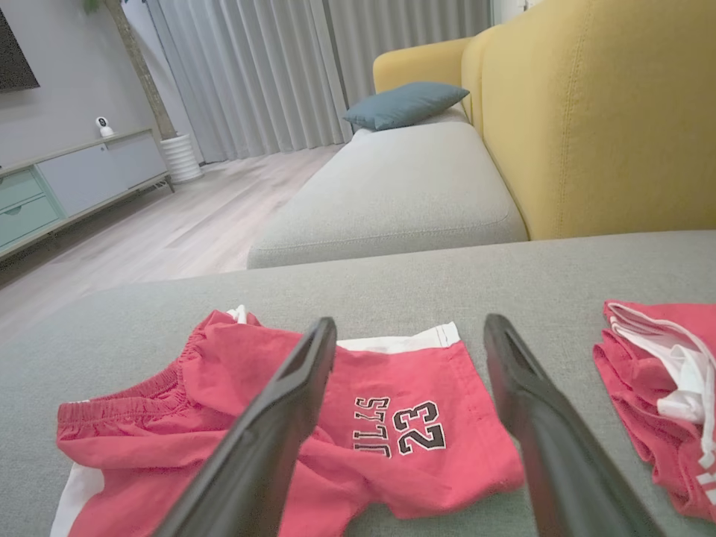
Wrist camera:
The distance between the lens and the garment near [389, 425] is 0.24 meters.
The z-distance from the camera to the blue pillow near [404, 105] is 1.67 meters.
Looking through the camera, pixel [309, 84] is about 3.68 meters away.
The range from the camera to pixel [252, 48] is 3.65 meters.
